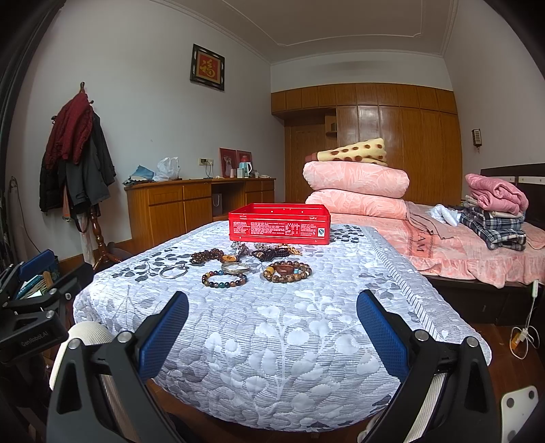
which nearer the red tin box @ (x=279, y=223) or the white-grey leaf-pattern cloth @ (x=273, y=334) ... white-grey leaf-pattern cloth
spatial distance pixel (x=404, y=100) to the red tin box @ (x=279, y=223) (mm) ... 3790
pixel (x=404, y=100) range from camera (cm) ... 253.3
